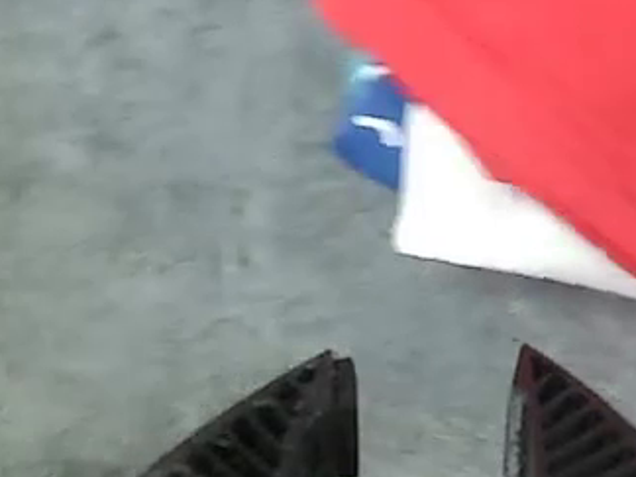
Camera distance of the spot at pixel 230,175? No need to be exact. ~26 centimetres
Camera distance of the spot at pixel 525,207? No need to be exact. ~22 centimetres
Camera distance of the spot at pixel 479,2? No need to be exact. ~20 centimetres
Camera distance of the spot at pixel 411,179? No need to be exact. ~22 centimetres
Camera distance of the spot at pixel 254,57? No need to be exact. ~25 centimetres
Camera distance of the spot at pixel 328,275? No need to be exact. ~26 centimetres
